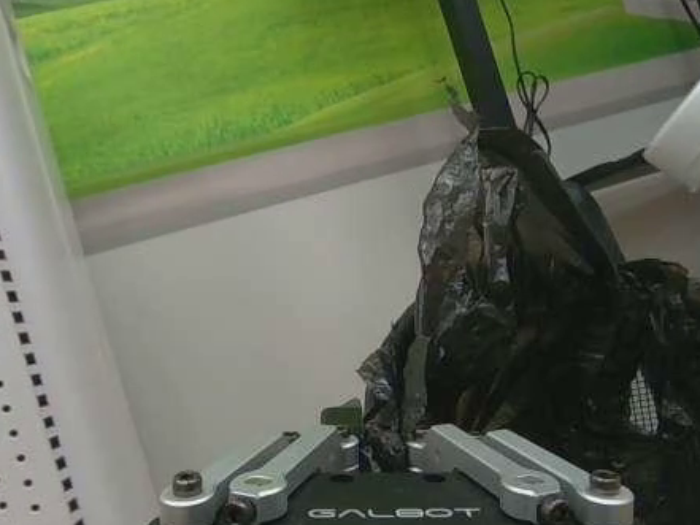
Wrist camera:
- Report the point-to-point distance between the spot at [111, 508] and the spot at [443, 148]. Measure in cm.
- 81.6 centimetres.
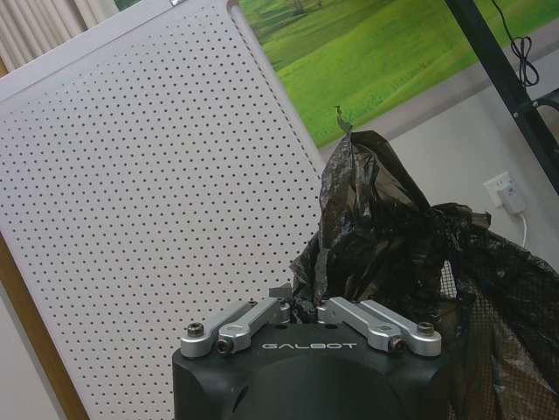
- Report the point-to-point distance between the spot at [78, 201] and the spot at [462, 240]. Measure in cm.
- 57.8 centimetres.
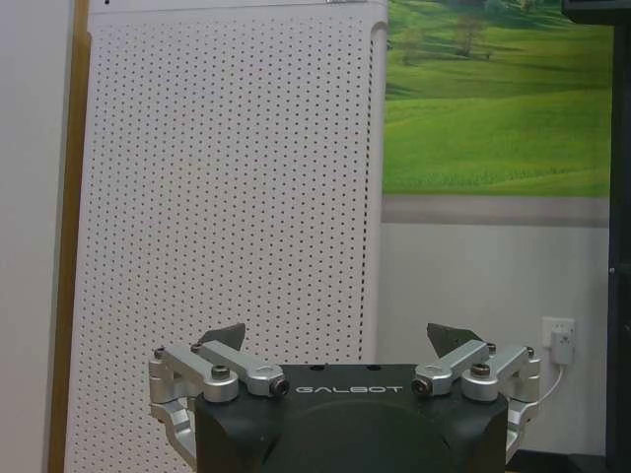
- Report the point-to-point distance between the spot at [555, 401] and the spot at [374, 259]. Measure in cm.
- 82.7 centimetres.
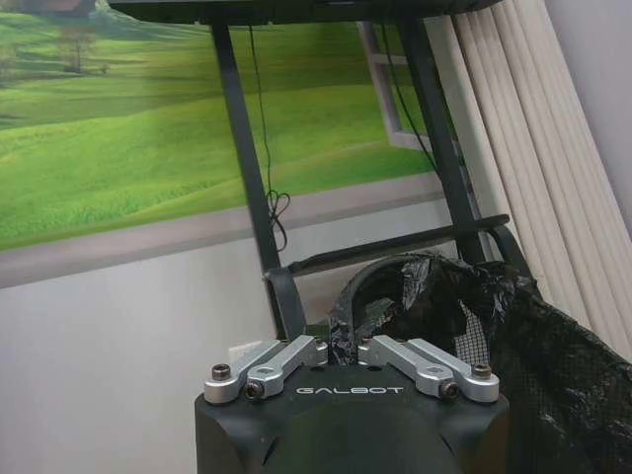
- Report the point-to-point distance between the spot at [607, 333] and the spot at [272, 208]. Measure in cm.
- 93.2 centimetres.
